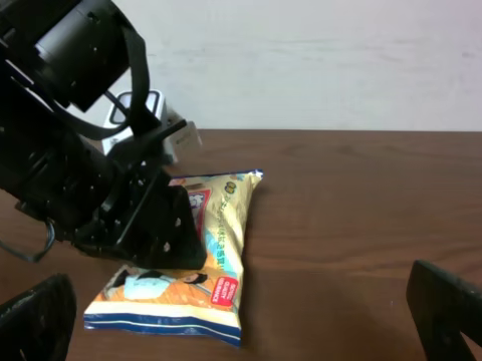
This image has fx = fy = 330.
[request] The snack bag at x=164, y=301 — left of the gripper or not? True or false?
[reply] true
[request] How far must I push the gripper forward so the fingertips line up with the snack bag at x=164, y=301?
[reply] 11.3 cm
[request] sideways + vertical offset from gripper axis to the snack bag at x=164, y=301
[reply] left by 5.3 cm, down by 11.5 cm
